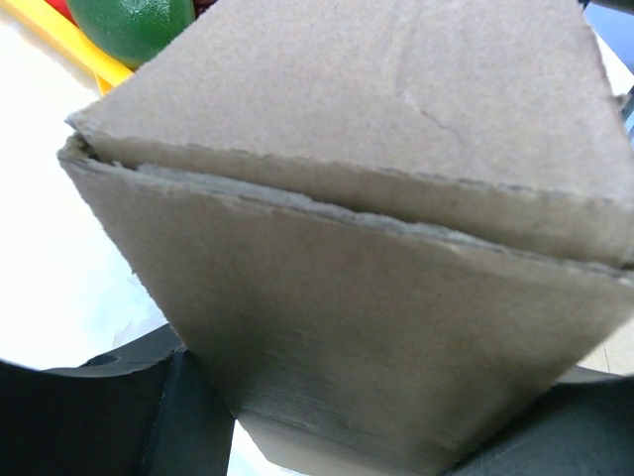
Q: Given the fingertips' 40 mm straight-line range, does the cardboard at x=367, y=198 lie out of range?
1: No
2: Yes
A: 2
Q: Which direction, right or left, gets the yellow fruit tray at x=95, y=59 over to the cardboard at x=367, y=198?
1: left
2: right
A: 2
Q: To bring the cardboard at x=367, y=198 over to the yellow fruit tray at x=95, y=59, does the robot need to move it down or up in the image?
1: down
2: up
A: 2
